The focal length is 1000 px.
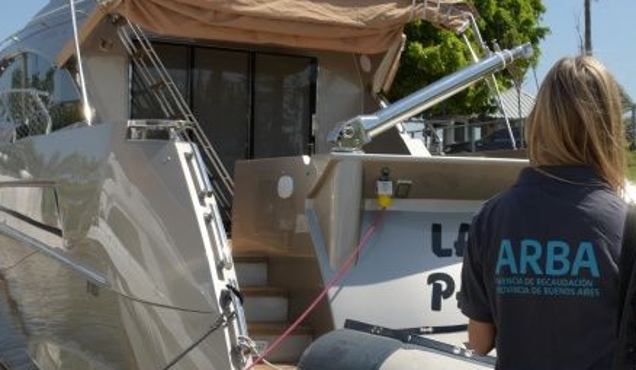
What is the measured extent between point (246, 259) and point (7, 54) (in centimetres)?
399

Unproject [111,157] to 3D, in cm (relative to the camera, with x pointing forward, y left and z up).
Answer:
(517, 104, 14)

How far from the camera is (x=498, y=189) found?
5.28 m

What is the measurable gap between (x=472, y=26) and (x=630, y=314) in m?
5.34

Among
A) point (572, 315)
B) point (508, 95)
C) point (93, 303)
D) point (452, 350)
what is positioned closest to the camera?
point (572, 315)

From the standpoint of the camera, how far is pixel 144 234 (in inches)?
196

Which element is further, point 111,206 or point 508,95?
point 508,95

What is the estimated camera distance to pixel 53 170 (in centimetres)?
617

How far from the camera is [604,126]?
2.13m

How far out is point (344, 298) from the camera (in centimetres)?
491

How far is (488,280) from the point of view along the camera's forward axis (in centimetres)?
221

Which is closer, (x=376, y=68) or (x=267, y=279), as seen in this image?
(x=267, y=279)

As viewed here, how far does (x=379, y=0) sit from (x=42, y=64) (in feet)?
8.41

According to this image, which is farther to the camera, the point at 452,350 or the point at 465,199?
the point at 465,199

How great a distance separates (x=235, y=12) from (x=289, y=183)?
155 centimetres

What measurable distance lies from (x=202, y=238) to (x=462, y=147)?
11501 millimetres

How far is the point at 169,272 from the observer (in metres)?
4.80

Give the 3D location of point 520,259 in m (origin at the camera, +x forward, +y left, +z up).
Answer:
(2.09, -0.43, -0.16)

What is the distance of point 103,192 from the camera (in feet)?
17.4

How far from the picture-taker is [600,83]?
83.7 inches

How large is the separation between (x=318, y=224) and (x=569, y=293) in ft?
10.4

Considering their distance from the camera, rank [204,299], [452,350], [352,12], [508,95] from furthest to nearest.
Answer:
1. [508,95]
2. [352,12]
3. [204,299]
4. [452,350]

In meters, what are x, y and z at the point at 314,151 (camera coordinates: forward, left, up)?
(7.92, 0.02, 0.26)
